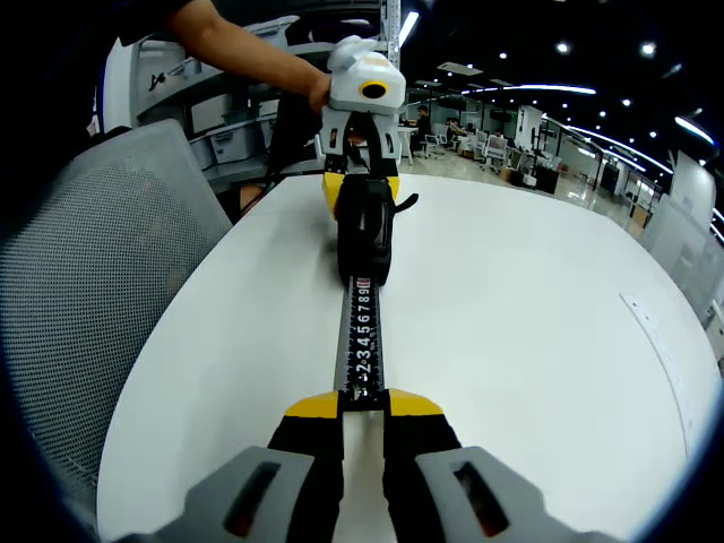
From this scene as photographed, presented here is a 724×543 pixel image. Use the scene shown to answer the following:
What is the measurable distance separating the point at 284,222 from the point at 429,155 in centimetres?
503.0

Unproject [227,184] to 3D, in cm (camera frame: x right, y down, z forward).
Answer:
(-70.3, -48.4, 100.3)

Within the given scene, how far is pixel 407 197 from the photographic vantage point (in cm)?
40.6

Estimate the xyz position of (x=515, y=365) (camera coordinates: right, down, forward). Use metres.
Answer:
(0.111, 0.064, 0.146)

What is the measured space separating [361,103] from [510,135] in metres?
6.33

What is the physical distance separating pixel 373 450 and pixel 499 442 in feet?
0.25

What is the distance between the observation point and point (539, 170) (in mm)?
3326

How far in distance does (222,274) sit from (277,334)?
0.12m

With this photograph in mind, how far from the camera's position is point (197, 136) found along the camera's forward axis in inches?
42.29

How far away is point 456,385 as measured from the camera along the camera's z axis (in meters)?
0.14

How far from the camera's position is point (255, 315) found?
18.3cm

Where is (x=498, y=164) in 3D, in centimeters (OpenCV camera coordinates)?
(266.2, -233.0, 389.2)

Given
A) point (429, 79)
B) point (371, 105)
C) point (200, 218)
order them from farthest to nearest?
point (429, 79)
point (200, 218)
point (371, 105)

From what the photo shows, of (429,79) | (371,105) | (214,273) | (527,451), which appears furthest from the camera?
(429,79)

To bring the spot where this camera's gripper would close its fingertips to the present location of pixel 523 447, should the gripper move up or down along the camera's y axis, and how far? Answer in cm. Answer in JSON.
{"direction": "down", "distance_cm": 4.2}

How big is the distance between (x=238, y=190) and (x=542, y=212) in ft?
4.02

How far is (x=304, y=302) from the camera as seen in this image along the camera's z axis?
0.20 metres

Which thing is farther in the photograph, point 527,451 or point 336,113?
point 336,113

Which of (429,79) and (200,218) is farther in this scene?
(429,79)

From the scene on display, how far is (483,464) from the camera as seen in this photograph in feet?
0.15

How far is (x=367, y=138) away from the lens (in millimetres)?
241

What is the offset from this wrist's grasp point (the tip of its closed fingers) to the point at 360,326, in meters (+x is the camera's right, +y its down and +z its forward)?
(-0.008, -0.030, 0.035)

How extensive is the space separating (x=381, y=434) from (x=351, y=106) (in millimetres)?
285

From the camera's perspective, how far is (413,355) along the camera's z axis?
0.16 meters

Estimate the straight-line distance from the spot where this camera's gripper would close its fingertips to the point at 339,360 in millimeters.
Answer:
36

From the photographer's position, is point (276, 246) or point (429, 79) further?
point (429, 79)

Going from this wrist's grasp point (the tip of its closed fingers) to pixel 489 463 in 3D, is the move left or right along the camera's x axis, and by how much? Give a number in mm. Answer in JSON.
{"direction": "right", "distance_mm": 31}
